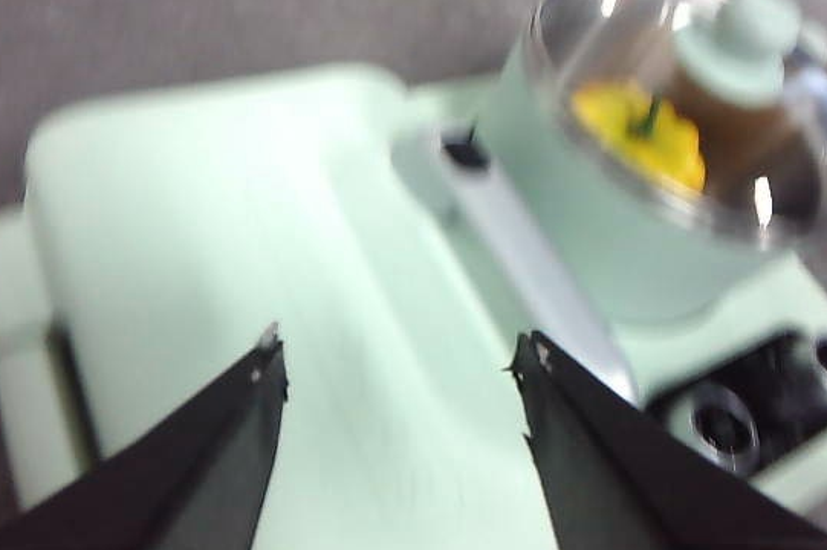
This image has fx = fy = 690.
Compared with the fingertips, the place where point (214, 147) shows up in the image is higher.
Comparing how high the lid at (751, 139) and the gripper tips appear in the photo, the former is higher.
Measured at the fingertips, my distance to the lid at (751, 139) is 11in.
